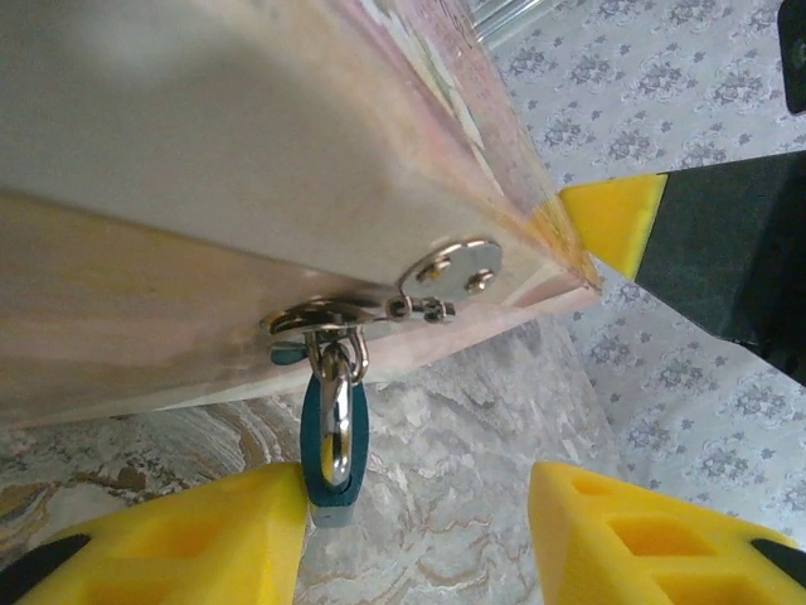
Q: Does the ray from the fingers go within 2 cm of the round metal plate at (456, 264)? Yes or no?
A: No
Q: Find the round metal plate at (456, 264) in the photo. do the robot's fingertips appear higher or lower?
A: Lower
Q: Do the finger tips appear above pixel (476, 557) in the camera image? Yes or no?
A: Yes
